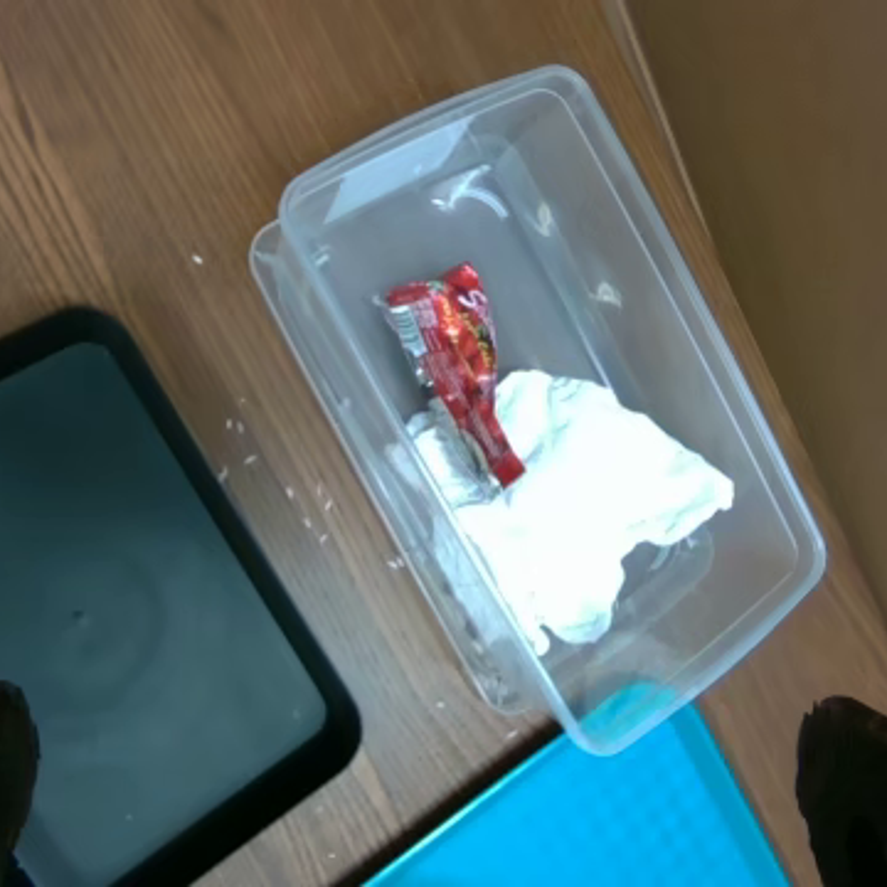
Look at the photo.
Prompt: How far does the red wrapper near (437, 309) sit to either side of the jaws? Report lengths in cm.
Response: 0.8 centimeters to the right

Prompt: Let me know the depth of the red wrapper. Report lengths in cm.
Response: 47.1 centimeters

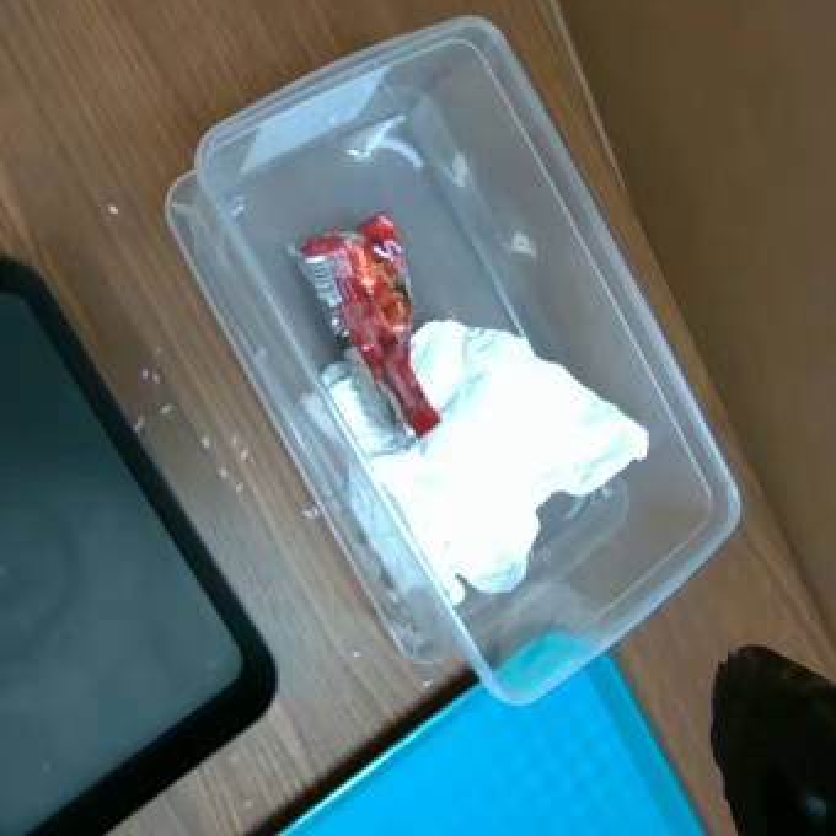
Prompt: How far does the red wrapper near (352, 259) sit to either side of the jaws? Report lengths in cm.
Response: 0.8 centimeters to the right

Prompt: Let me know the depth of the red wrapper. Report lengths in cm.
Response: 47.1 centimeters

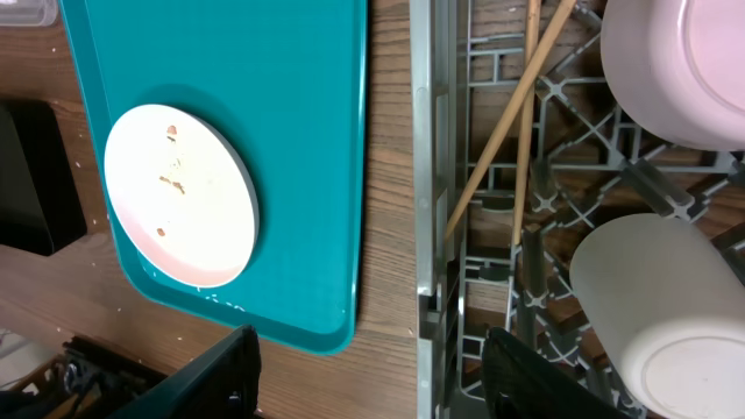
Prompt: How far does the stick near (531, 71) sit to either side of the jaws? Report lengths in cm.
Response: 8.2 centimeters to the right

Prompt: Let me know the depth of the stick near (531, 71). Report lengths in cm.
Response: 19.1 centimeters

